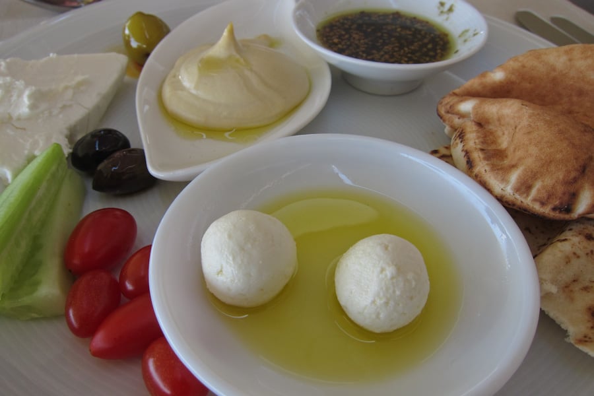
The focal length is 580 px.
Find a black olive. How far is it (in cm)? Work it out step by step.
Pixel: (123, 173)
Edges: (93, 181), (146, 167)
Span in pixels = sqrt((146 - 93)^2 + (181 - 167)^2) = 55 px
True span ≈ 2.1 cm
Depth = focal length * true span / span in pixels = 580 * 2.1 / 55 = 22.1 cm
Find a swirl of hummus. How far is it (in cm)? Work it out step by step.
Pixel: (233, 85)
Edges: (161, 90), (307, 78)
Span in pixels = sqrt((307 - 161)^2 + (90 - 78)^2) = 146 px
True span ≈ 6.4 cm
Depth = focal length * true span / span in pixels = 580 * 6.4 / 146 = 25.4 cm
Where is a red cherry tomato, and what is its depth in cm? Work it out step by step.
Pixel: (100, 240)
Edges: (66, 266), (132, 216)
Span in pixels = sqrt((132 - 66)^2 + (266 - 216)^2) = 83 px
True span ≈ 2.9 cm
Depth = focal length * true span / span in pixels = 580 * 2.9 / 83 = 20.3 cm
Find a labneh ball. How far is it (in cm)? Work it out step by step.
Pixel: (247, 257)
Edges: (219, 299), (274, 217)
Span in pixels = sqrt((274 - 219)^2 + (299 - 217)^2) = 99 px
True span ≈ 3.0 cm
Depth = focal length * true span / span in pixels = 580 * 3.0 / 99 = 17.6 cm
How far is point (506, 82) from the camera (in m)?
0.239
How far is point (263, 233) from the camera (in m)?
0.178
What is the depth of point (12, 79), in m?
0.253
